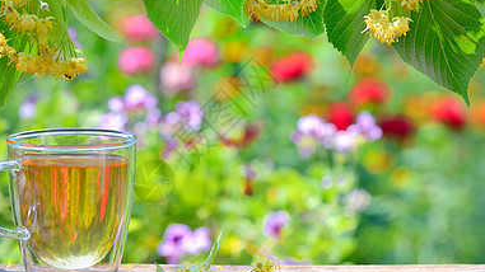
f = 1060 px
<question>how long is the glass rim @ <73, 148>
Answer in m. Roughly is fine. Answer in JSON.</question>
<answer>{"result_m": 0.09}</answer>
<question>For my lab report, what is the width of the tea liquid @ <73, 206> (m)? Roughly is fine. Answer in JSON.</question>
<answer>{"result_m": 0.07}</answer>
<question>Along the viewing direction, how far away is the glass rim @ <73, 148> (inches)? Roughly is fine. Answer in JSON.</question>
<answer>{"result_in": 27}</answer>
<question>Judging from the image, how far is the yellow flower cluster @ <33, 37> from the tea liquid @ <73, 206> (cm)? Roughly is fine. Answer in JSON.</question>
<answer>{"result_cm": 12}</answer>
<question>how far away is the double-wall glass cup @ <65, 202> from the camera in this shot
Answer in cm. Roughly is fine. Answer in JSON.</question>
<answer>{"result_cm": 69}</answer>
